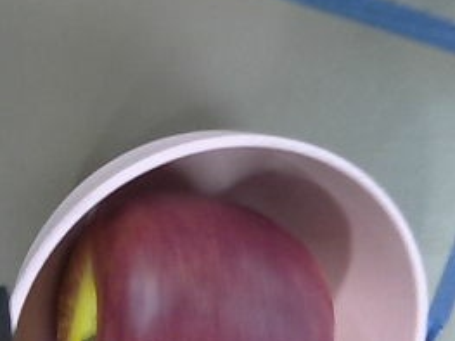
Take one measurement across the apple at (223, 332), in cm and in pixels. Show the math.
Real span ≈ 7.8 cm
Edges: (57, 332), (333, 332)
Span in pixels = 333 - 57 = 276 px
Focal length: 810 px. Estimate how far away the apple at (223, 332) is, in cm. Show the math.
Distance = focal length * real span / span in pixels = 810 * 7.8 / 276 = 22.9 cm
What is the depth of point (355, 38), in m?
0.266
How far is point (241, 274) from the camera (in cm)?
21.8
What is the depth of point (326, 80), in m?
0.267
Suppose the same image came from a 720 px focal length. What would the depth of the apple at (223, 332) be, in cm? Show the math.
Distance = focal length * real span / span in pixels = 720 * 7.8 / 276 = 20.3 cm
